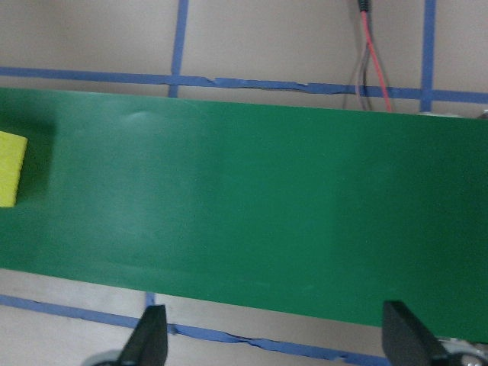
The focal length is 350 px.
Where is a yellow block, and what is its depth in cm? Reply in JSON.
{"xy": [12, 144], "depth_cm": 29.0}
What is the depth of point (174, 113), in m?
0.279
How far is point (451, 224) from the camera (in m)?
0.247
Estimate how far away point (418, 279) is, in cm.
24.3
